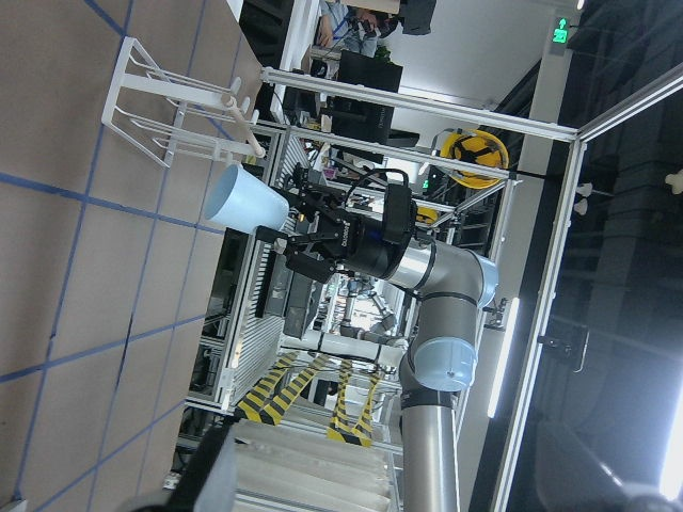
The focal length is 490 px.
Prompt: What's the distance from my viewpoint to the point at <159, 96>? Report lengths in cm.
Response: 83.9 centimetres

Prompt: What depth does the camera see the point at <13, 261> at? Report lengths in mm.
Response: 576 millimetres

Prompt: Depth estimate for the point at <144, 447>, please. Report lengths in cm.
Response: 113.4 centimetres

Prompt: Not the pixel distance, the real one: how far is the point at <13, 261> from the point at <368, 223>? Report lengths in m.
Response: 0.423 metres

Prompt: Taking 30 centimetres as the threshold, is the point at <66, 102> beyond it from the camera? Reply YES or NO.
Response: YES

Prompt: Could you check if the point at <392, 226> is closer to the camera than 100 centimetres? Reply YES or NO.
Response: YES

